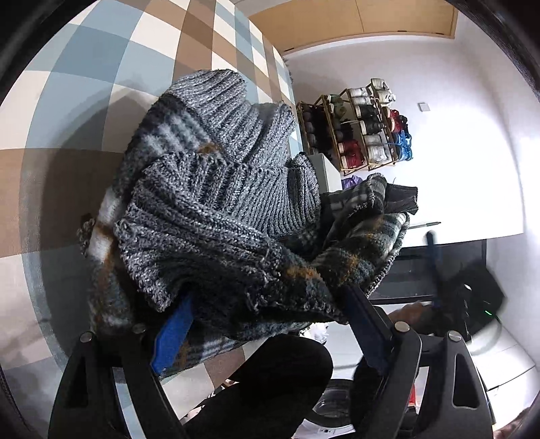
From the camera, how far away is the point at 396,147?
1223mm

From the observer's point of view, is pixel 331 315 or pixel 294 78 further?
pixel 294 78

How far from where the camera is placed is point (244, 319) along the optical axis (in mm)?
97

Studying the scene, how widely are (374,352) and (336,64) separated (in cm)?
226.1

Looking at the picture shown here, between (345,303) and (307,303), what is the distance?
0.021 metres

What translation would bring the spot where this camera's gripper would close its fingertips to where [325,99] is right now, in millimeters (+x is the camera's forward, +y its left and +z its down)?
(1261, -456, -1087)

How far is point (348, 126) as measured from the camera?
1.394 metres

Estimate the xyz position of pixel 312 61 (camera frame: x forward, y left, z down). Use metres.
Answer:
(1.575, -0.445, -1.726)

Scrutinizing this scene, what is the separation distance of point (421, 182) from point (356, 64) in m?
1.261

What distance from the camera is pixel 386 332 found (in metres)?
0.066

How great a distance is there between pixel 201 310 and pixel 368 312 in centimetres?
8.1

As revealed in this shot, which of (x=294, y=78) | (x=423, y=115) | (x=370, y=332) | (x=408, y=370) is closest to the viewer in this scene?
(x=408, y=370)

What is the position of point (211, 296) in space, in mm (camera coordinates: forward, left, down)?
(97, 28, 33)

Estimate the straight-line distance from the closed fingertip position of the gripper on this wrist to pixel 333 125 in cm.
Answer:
164.6

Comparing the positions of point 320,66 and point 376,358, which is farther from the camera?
point 320,66

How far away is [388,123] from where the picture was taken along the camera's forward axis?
3.886 feet

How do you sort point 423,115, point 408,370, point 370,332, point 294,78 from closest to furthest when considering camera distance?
point 408,370
point 370,332
point 423,115
point 294,78

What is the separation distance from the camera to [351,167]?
1432mm

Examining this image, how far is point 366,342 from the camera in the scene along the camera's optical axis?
0.240ft

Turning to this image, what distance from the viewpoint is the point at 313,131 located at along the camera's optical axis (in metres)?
1.517

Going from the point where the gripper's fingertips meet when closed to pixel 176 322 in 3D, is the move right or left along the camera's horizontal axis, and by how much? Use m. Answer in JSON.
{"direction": "left", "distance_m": 0.042}

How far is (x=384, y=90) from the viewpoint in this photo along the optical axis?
1.127 m

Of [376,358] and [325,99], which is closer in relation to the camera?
[376,358]

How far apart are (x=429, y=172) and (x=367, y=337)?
70.42 inches

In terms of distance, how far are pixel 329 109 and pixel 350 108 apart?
0.547ft

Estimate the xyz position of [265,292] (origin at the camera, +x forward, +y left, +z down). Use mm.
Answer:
(91, 2, 29)

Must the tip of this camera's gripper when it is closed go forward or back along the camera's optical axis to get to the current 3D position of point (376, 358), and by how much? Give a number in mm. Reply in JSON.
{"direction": "back", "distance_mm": 67}
